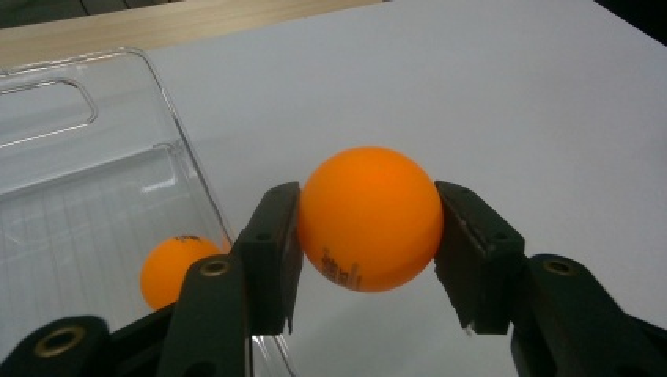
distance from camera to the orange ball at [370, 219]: 6.9 centimetres
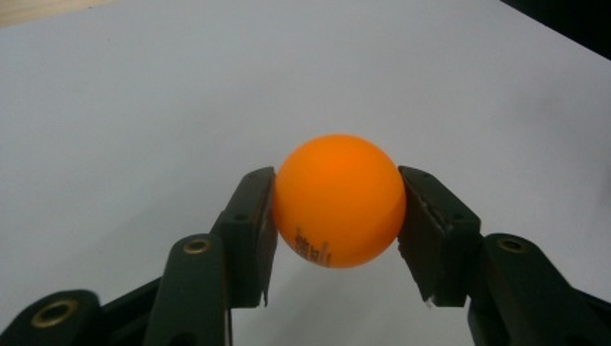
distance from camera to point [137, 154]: 18.9 centimetres
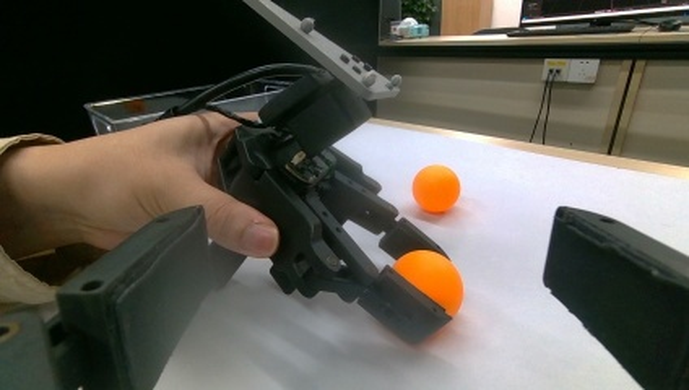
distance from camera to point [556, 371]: 16.2 centimetres
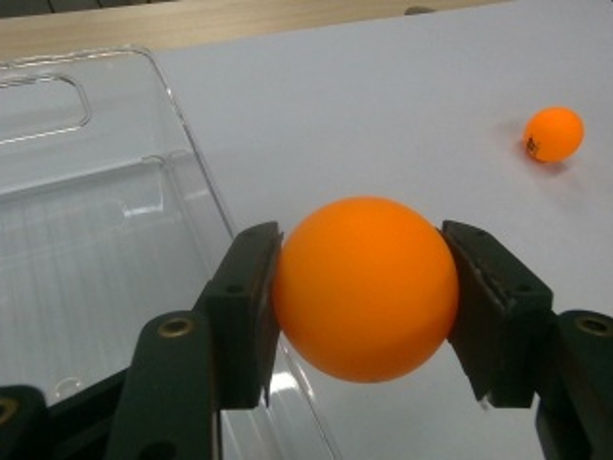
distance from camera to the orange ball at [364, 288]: 6.7 centimetres
